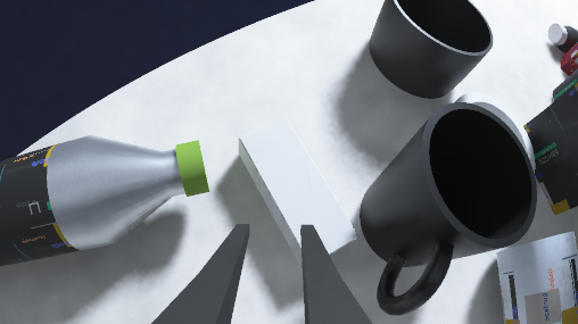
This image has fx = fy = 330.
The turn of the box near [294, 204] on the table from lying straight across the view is 61°.
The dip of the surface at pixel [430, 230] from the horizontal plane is 88°.
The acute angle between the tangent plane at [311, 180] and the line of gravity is 90°.
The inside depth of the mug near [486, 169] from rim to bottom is 3 in.
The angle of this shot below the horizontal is 65°.
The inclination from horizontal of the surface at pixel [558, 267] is 26°.
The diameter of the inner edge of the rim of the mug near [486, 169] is 3 in.
